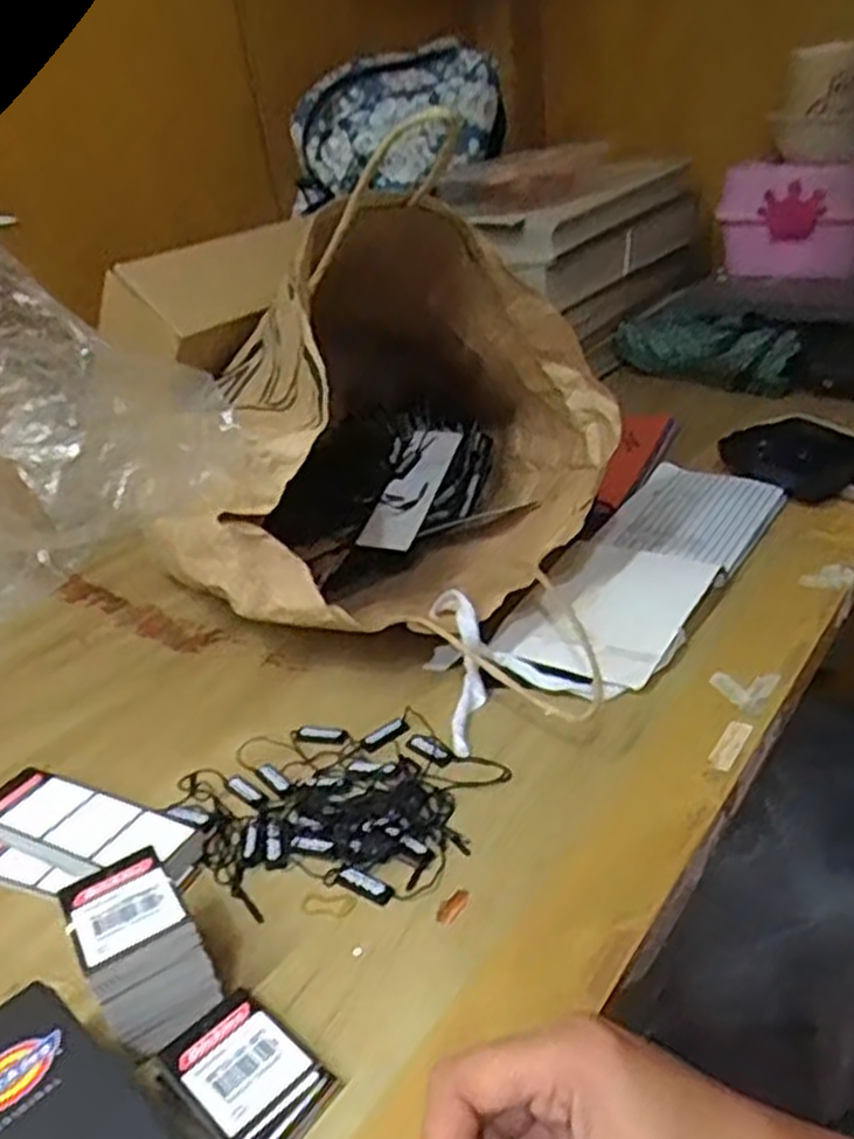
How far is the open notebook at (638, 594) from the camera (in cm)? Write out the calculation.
Edge pixels: (536, 688), (747, 479)
Actual size ≈ 19.5 cm
Apparent size = √((747 - 536)² + (688 - 479)²) = 297 px
Focal length ≈ 890 px
Depth = focal length · actual size / apparent size = 890 · 19.5 / 297 = 58.4 cm
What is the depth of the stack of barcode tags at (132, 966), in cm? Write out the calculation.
Edge pixels: (99, 871), (177, 1039)
Actual size ≈ 7.1 cm
Apparent size = √((177 - 99)² + (1039 - 871)²) = 185 px
Depth = focal length · actual size / apparent size = 890 · 7.1 / 185 = 34.2 cm
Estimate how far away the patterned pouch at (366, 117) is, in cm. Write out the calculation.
Edge pixels: (292, 144), (502, 93)
Actual size ≈ 20.5 cm
Apparent size = √((502 - 292)² + (144 - 93)²) = 216 px
Depth = focal length · actual size / apparent size = 890 · 20.5 / 216 = 84.5 cm
